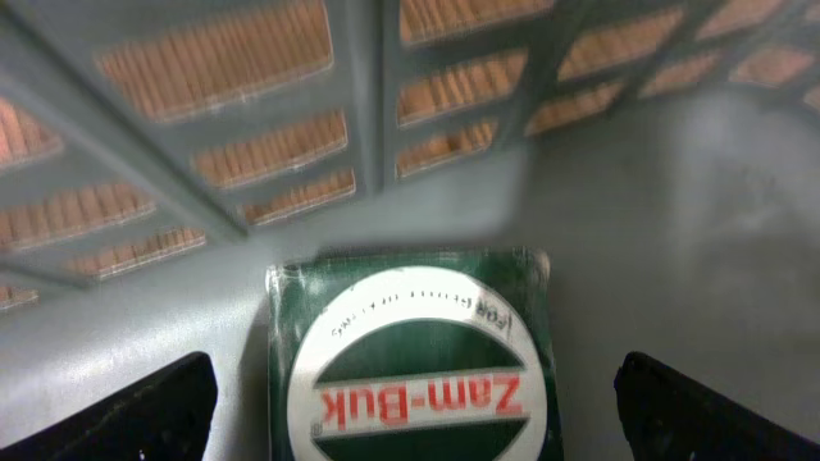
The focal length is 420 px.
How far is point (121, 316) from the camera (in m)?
0.101
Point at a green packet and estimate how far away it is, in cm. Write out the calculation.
Location: (411, 364)
Edge pixels: (270, 357), (552, 354)
Apparent span = √((552 − 270)² + (357 − 354)²) = 282 px
Actual span ≈ 6.2 cm
Depth = focal length × actual span / apparent span = 420 × 6.2 / 282 = 9.2 cm
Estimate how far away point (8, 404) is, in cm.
9.8
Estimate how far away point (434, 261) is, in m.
0.094
